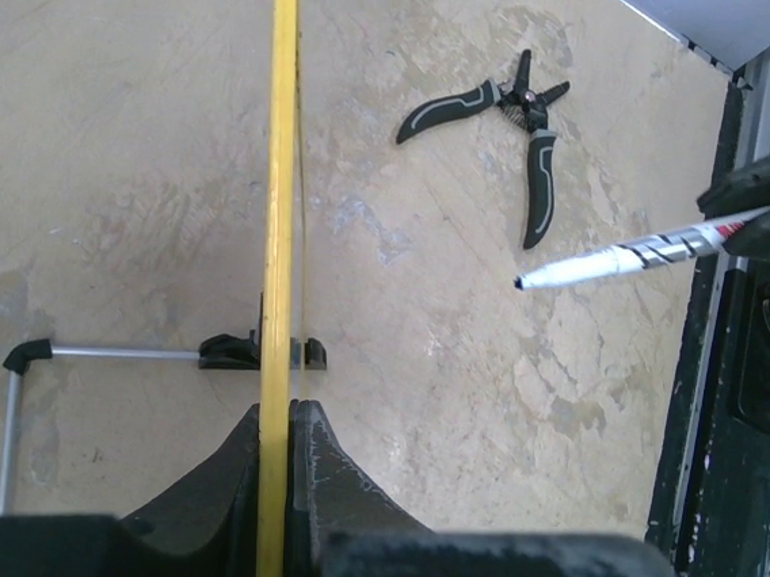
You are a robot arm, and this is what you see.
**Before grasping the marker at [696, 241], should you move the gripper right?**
Yep.

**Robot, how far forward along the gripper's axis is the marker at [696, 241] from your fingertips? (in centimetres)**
About 4.8 centimetres.

